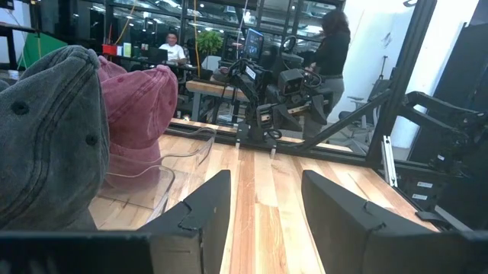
* **end effector lateral offset to the grey hat at pixel (x=53, y=116) (cm):** 16.3 left
* **the grey hat at pixel (x=53, y=116) distance to camera (cm):** 19.4
